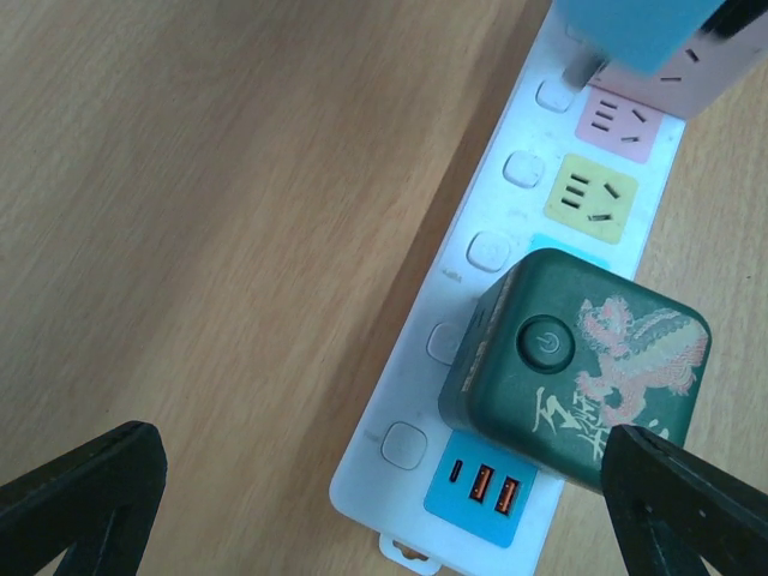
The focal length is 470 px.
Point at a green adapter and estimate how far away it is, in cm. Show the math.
Position in the image: (571, 353)
Edge pixels: (540, 464), (622, 278)
Span in pixels = sqrt((622 - 540)^2 + (464 - 278)^2) = 203 px
True span ≈ 5.5 cm
Depth = focal length * true span / span in pixels = 470 * 5.5 / 203 = 12.7 cm
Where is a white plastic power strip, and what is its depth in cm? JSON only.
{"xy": [388, 467], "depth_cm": 17.1}
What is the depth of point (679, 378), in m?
0.12
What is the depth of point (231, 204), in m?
0.23
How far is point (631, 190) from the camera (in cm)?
20.1
